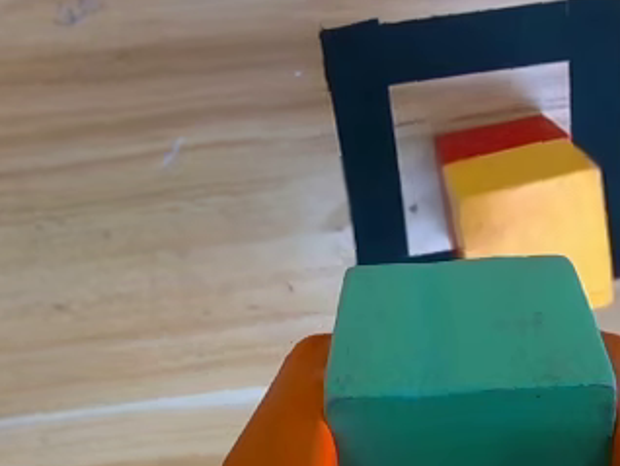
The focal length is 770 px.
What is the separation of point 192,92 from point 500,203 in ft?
0.407

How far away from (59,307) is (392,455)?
22.0cm

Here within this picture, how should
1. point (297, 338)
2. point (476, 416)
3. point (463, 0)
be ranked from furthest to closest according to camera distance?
point (297, 338) > point (463, 0) > point (476, 416)

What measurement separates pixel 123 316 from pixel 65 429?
0.059m

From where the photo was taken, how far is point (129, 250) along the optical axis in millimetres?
295

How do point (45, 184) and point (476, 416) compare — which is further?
point (45, 184)

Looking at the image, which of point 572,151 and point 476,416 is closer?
point 476,416

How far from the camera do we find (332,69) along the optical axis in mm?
269

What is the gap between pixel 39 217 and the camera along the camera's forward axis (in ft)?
0.961

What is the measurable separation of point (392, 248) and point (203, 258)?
7.0 centimetres

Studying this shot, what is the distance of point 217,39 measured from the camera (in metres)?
0.269

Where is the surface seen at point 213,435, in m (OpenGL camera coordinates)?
(-0.040, -0.084, -0.318)

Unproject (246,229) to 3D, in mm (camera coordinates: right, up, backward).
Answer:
(-22, 1, -289)

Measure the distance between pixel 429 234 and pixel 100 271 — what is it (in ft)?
0.404

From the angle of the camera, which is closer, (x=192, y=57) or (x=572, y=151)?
(x=572, y=151)

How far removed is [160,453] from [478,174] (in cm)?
18.8

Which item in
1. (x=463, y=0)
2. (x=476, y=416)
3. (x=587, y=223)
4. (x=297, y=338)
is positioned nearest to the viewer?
(x=476, y=416)

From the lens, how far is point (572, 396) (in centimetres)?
10.3

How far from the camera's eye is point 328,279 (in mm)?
293

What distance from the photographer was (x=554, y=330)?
11.3cm

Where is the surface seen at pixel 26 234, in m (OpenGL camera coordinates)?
(-0.102, -0.002, -0.296)

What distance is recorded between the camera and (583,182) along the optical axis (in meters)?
0.194

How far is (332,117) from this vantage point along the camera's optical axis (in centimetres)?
27.4
